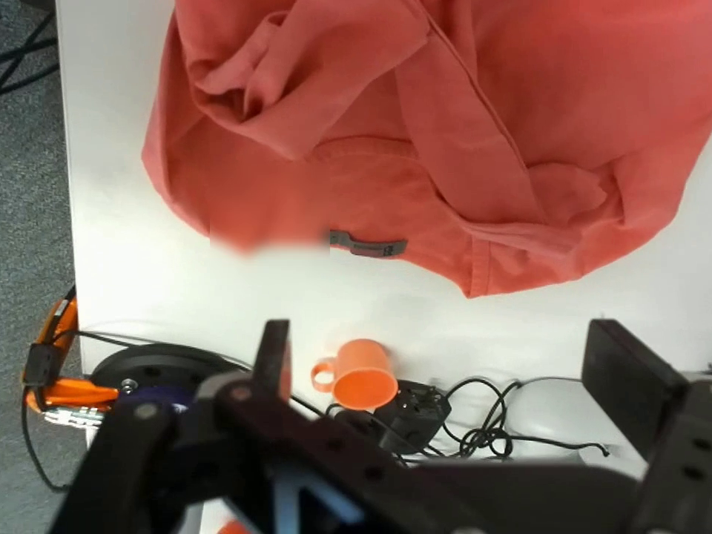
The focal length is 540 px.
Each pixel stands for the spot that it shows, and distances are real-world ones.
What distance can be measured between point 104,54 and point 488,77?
0.762 feet

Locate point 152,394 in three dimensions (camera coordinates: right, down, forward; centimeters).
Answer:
(-18.7, 11.7, 49.2)

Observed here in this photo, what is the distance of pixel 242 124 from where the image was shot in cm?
28.7

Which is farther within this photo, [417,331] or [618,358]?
[417,331]

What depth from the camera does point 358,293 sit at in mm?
469

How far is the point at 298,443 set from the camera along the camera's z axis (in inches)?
3.58

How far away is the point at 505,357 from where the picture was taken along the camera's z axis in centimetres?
53.8

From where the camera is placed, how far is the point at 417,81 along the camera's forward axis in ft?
1.004

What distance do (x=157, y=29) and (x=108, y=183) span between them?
0.391ft

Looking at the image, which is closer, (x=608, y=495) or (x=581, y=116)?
(x=608, y=495)

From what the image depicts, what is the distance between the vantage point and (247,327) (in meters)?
0.485

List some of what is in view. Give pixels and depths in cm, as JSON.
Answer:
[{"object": "small dark grey label", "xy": [370, 245], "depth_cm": 41.8}, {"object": "handle", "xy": [316, 372], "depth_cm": 51.4}]

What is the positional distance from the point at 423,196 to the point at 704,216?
8.94 inches

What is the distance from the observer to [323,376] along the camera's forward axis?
0.526 m

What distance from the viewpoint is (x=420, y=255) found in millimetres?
436

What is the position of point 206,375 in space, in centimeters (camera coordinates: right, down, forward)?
(-13.9, 10.1, 49.9)

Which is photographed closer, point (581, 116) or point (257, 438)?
point (257, 438)

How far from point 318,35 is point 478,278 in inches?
9.79
